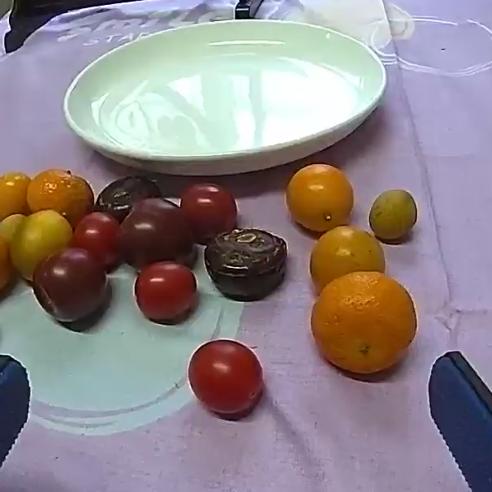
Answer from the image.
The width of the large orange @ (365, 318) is 44 mm.
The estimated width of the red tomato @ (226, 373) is 30 mm.
